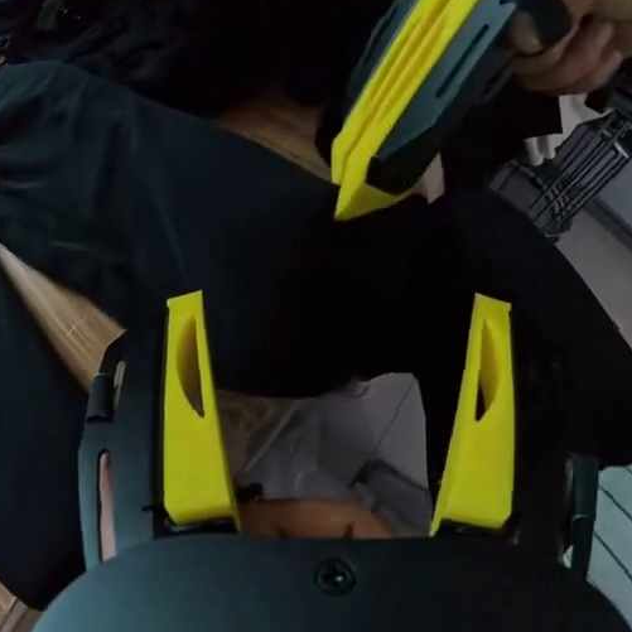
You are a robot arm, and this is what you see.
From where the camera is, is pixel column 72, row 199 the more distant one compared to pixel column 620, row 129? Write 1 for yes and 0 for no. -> 0
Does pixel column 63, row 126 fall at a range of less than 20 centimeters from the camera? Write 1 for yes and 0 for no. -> 0
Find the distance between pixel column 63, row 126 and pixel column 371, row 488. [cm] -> roughly 93.9 centimeters
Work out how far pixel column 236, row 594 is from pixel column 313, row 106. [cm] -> roughly 54.1 centimeters
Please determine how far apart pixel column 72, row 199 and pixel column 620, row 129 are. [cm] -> roughly 122.3 centimeters
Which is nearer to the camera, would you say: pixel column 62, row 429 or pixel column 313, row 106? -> pixel column 62, row 429
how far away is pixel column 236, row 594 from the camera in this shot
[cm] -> roughly 4.6 centimeters
